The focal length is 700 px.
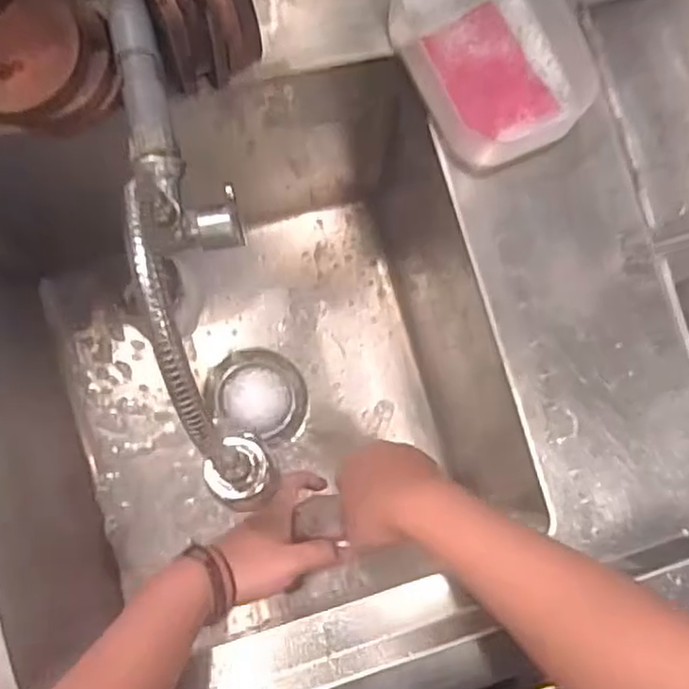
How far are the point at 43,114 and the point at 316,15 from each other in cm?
22.4

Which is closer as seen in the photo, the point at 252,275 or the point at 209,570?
the point at 209,570

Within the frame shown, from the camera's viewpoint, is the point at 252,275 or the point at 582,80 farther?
the point at 252,275

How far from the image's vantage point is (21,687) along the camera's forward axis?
48.6 centimetres

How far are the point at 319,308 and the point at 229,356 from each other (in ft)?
0.394

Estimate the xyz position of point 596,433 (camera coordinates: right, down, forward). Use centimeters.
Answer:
(19.6, 6.9, 53.1)

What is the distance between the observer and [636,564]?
0.501 metres

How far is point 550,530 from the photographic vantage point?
51.7cm

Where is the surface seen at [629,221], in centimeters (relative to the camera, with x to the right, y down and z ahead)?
(23.2, -9.9, 56.9)

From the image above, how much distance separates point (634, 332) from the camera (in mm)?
548

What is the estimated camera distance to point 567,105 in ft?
1.855

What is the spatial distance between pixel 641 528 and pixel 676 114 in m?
0.343

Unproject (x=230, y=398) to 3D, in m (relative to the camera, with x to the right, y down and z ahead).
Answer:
(-0.133, 0.065, 0.838)

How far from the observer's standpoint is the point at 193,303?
2.753 ft

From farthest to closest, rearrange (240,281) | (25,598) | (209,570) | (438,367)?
(240,281) → (438,367) → (25,598) → (209,570)

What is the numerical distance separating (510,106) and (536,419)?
24.8 centimetres

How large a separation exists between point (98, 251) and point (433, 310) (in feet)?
1.226

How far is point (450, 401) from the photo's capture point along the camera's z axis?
0.757 m

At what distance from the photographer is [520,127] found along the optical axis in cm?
55.8

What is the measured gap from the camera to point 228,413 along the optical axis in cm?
83.6

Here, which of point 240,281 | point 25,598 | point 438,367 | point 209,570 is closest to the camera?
point 209,570

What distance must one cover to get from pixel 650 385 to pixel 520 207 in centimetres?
17.6
